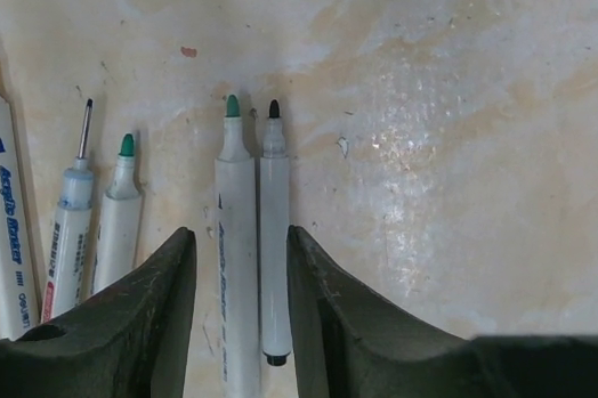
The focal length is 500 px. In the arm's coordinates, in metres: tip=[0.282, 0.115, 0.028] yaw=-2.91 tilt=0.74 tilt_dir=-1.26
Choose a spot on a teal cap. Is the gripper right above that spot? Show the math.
Teal cap: at (128, 137)
Where the gripper would land: (243, 230)
Gap right in the image ≈ -0.037 m
Gap up in the image ≈ 0.029 m
Image right, in the arm's axes = (cos(yaw), sin(yaw)) = (cos(-2.91), sin(-2.91)) = (-0.973, -0.230)
Image up, in the arm's axes = (-sin(yaw), cos(yaw)) = (0.230, -0.973)
Move = gap right · image right + gap up · image up = -0.037 · (-0.973, -0.230) + 0.029 · (0.230, -0.973) = (0.043, -0.020) m
Target = tip + move = (0.282, 0.115) + (0.043, -0.020) = (0.325, 0.095) m
Distance to move = √(0.043² + (-0.020)²) = 0.047 m
Lined up (within 0.02 m)? 0.047 ≥ 0.02, so no
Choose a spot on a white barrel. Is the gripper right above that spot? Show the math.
White barrel: at (235, 163)
Where the gripper would land: (243, 230)
Gap right in the image ≈ -0.002 m
Gap up in the image ≈ 0.021 m
Image right, in the arm's axes = (cos(yaw), sin(yaw)) = (cos(-2.91), sin(-2.91)) = (-0.973, -0.230)
Image up, in the arm's axes = (-sin(yaw), cos(yaw)) = (0.230, -0.973)
Move = gap right · image right + gap up · image up = -0.002 · (-0.973, -0.230) + 0.021 · (0.230, -0.973) = (0.007, -0.020) m
Target = tip + move = (0.282, 0.115) + (0.007, -0.020) = (0.289, 0.095) m
Distance to move = √(0.007² + (-0.020)²) = 0.021 m
Lined up (within 0.02 m)? 0.021 ≥ 0.02, so no
